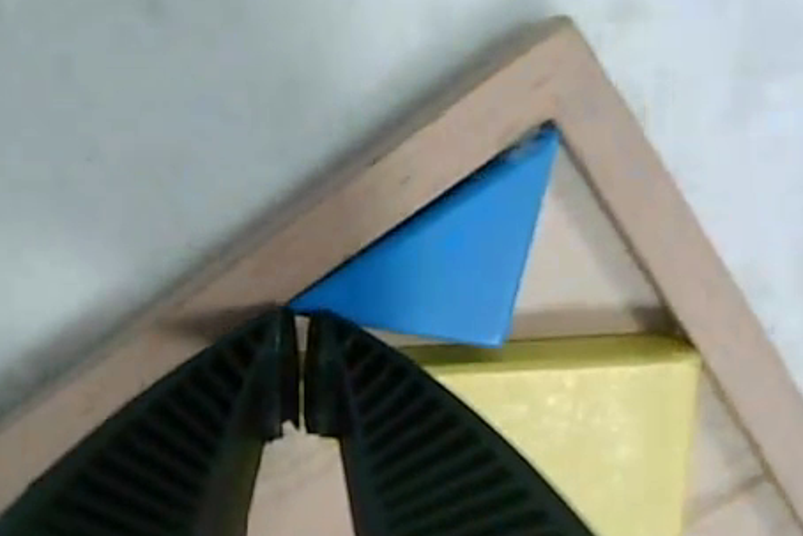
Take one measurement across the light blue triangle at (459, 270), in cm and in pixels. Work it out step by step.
Actual span ~ 2.6 cm
Edges: (420, 213), (506, 338)
Span in pixels = sqrt((506 - 420)**2 + (338 - 213)**2) = 152 px
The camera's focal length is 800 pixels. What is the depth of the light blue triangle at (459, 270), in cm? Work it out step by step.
Distance = focal length * actual span / span in pixels = 800 * 2.6 / 152 = 13.7 cm
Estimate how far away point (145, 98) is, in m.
0.12
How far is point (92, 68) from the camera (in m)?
0.12
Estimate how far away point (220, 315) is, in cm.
13.1
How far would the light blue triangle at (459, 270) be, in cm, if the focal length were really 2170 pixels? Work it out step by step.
Distance = focal length * actual span / span in pixels = 2170 * 2.6 / 152 = 37.1 cm
